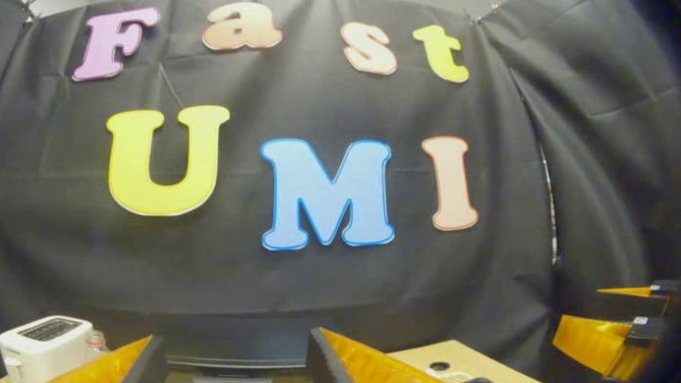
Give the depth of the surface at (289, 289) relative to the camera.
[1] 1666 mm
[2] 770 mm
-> [2] 770 mm
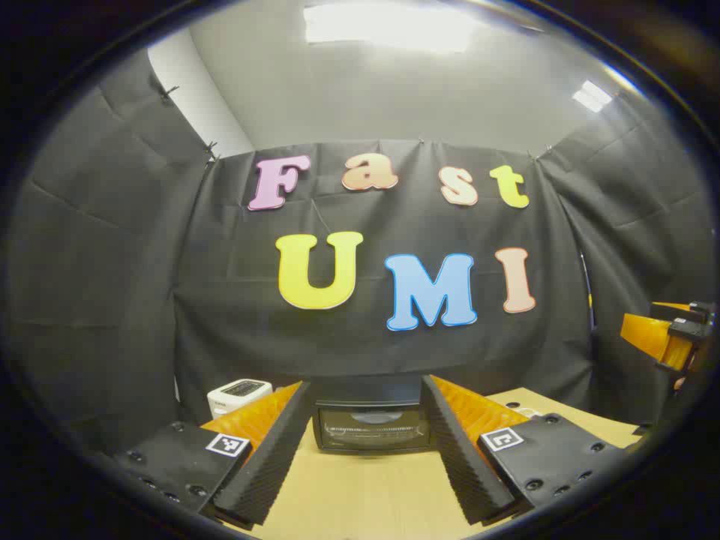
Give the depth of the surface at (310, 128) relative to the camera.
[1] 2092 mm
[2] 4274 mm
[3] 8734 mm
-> [1] 2092 mm
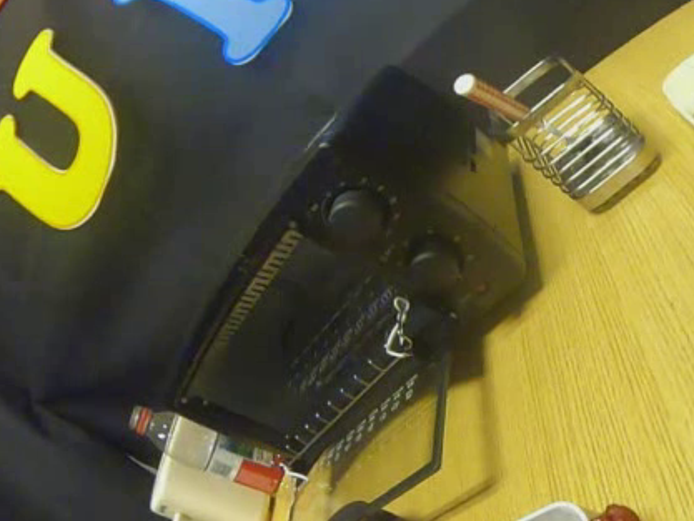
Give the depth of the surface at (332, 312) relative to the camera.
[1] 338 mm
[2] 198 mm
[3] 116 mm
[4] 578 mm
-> [4] 578 mm
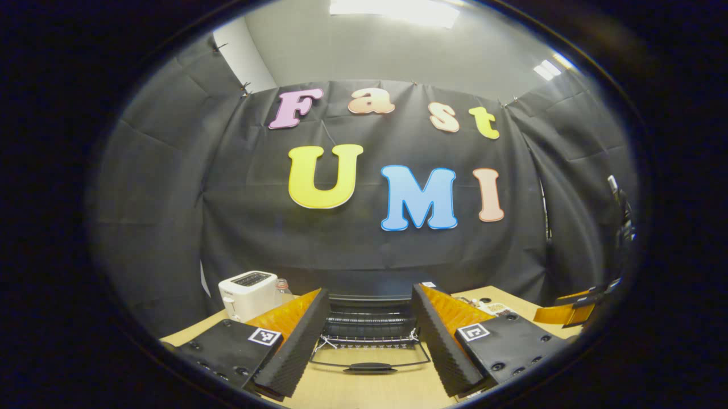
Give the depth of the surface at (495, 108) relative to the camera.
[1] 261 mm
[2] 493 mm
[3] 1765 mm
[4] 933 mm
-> [4] 933 mm
